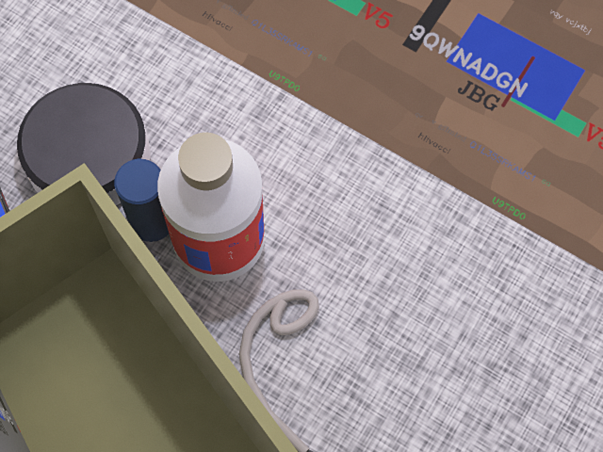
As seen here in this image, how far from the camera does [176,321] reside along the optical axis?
0.617m

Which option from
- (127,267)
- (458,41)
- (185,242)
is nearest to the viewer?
(185,242)

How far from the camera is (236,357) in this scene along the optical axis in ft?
2.265

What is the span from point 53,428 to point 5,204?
0.151 meters

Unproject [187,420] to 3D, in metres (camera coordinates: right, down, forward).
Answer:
(-0.072, 0.123, 0.673)

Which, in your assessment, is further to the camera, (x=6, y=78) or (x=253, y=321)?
(x=6, y=78)

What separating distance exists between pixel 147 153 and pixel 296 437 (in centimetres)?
21.4

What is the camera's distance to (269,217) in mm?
724

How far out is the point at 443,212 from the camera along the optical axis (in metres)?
0.728

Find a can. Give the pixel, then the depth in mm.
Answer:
(81, 136), 705 mm

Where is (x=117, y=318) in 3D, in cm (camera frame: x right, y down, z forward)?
(-12.0, 6.0, 69.5)

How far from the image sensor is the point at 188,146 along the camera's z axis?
0.596 meters

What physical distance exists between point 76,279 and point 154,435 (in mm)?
117

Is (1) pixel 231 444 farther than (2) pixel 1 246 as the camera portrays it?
Yes

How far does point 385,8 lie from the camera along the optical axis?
5.375ft

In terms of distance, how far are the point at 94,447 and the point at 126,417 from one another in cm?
2.7

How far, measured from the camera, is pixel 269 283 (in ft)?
2.323

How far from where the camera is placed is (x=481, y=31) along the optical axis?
5.336ft
